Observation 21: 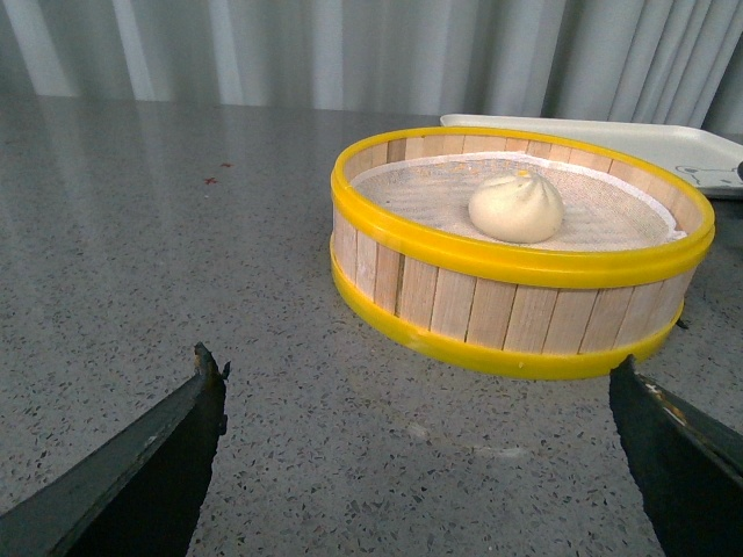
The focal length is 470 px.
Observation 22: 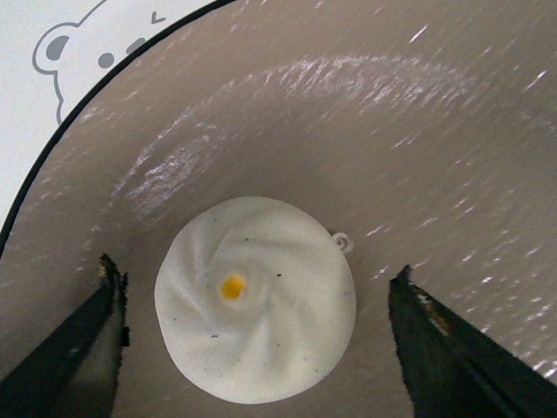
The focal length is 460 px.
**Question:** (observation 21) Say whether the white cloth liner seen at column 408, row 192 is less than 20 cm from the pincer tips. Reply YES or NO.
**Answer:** NO.

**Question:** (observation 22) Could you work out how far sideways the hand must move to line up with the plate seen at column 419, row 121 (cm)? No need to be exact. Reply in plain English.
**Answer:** The arm's lateral step to align the jaws with the plate seen at column 419, row 121 is 6 cm right.

